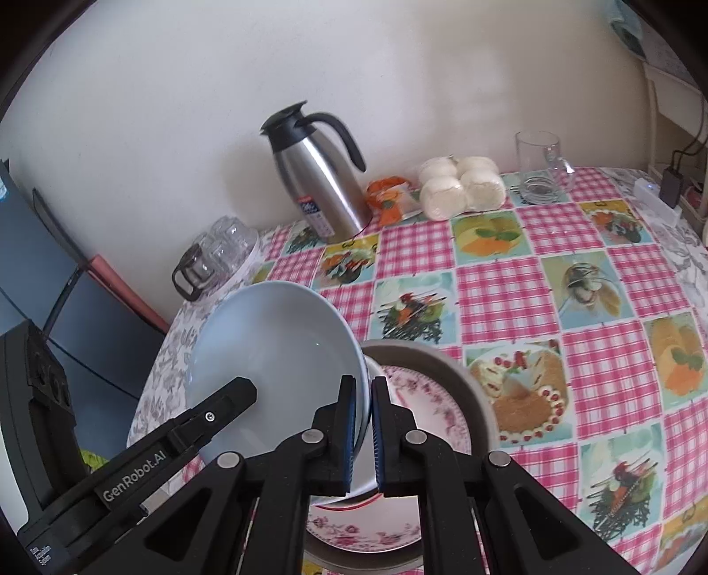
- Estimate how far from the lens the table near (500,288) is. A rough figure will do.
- About 0.32m from the camera.
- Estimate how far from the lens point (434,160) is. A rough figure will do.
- About 0.43m from the camera.
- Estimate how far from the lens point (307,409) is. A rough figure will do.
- About 0.15m from the camera.
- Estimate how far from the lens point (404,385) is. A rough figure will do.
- About 0.26m from the camera.
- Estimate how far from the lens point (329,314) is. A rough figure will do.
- About 0.14m from the camera.
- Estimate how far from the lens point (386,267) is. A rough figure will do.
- About 0.42m from the camera.
